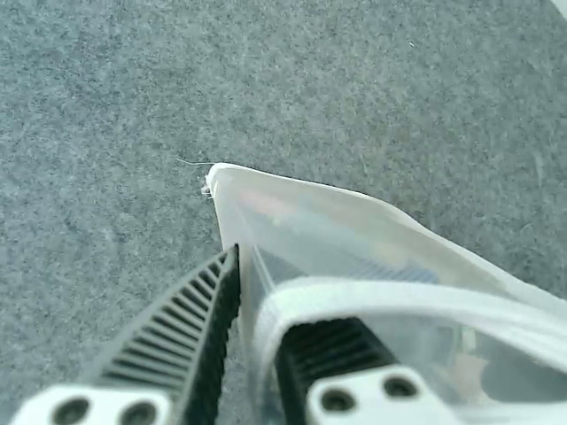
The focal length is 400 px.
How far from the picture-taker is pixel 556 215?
0.322 meters

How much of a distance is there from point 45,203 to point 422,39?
0.281 m

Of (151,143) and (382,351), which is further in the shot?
(151,143)

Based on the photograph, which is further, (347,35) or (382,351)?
(347,35)

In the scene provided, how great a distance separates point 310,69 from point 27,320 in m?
0.238

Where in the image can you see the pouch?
(372, 240)

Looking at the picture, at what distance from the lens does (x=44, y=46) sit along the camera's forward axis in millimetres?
249

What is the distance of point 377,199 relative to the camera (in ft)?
0.931

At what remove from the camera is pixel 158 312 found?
10.0 cm

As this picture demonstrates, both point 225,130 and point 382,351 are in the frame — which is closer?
point 382,351

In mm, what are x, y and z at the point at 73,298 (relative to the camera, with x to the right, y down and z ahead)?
(-126, 50, 241)

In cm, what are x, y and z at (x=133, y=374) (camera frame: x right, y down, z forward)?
(-3.0, 3.2, 8.1)

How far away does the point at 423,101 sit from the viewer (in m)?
0.299

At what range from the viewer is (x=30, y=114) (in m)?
0.244

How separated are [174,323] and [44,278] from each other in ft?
0.604

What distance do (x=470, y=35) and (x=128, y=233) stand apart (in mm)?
289

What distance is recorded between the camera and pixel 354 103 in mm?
282

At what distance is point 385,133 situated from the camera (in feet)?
0.945
